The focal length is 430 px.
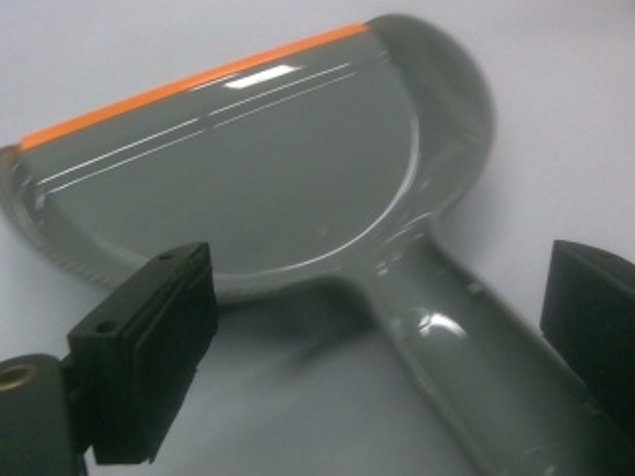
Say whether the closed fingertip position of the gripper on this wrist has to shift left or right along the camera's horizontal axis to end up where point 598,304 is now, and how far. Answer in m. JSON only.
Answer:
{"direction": "right", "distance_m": 0.036}

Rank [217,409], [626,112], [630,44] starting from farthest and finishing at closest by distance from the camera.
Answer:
[630,44] → [626,112] → [217,409]

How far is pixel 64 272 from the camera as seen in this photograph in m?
0.151

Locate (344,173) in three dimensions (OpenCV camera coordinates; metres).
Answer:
(0.011, -0.026, 0.174)

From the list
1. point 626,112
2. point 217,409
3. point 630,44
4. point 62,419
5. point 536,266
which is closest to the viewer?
point 62,419

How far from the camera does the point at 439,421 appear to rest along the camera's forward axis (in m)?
0.119

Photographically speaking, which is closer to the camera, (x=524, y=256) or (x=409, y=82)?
(x=524, y=256)

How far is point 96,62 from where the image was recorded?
0.760 feet

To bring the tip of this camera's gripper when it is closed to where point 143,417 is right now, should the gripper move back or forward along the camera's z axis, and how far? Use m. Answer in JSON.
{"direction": "back", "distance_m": 0.046}

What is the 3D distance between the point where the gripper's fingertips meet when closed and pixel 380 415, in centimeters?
4.4

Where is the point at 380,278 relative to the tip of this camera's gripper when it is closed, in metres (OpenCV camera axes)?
(0.006, 0.006, 0.029)

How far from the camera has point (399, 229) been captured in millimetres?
155

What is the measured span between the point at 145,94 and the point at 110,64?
0.043 meters

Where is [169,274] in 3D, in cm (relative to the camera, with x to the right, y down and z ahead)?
(-2.7, 0.7, 8.1)

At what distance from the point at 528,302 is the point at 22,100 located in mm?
244

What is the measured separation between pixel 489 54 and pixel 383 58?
0.184ft

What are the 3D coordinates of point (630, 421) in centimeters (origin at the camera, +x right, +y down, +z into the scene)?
(5.2, 3.0, 6.8)

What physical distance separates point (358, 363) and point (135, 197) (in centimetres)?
10.7

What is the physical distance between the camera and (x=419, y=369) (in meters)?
0.125

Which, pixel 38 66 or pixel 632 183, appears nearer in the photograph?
pixel 632 183

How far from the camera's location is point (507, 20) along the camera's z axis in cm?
23.6

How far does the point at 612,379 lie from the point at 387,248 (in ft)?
0.277

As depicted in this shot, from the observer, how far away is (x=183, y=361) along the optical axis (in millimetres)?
81

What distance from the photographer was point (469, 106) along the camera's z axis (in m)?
0.188

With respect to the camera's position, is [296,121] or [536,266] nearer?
[536,266]

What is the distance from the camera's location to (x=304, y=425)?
0.121m

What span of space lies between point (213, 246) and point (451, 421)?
0.318 ft
